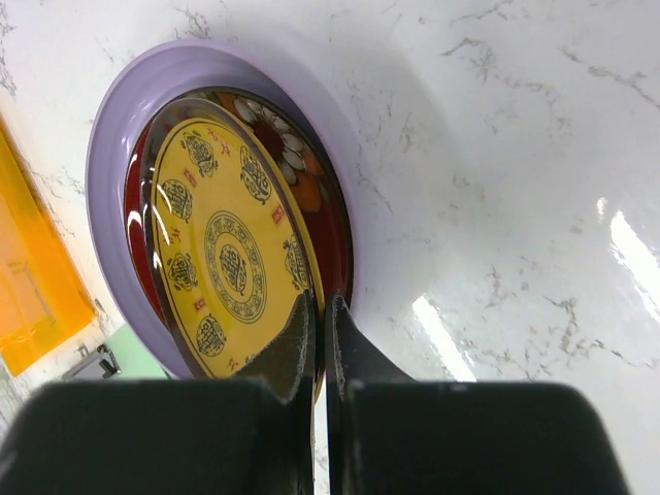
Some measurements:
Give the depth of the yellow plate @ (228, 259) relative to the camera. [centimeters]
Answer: 20.4
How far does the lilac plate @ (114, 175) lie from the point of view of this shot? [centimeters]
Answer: 25.4
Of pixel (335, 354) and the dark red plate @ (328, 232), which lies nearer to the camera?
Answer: pixel (335, 354)
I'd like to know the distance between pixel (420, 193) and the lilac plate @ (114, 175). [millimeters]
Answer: 193
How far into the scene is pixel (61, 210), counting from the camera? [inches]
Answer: 13.1
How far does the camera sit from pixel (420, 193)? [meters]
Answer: 0.178
